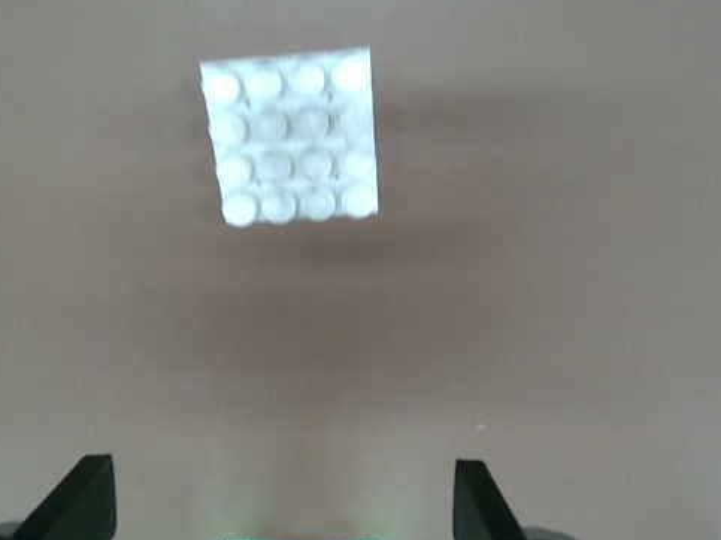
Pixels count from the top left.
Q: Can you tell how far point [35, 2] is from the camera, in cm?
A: around 40.3 centimetres
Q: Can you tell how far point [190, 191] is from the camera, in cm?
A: around 46.9 centimetres
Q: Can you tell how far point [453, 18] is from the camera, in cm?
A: around 42.1 centimetres
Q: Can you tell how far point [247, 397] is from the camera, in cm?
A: around 55.4 centimetres
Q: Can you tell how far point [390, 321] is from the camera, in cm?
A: around 52.4 centimetres
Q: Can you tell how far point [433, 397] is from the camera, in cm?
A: around 56.0 centimetres
